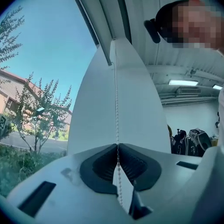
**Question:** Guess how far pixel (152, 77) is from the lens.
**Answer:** about 156 cm

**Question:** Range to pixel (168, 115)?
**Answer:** about 209 cm

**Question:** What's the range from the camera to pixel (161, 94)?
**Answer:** about 205 cm

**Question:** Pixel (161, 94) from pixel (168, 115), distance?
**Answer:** about 91 cm

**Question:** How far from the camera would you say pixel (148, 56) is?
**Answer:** about 107 cm

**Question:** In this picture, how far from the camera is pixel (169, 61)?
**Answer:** about 103 cm

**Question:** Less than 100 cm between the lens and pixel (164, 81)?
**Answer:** no

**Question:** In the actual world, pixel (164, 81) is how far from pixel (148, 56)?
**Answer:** about 102 cm

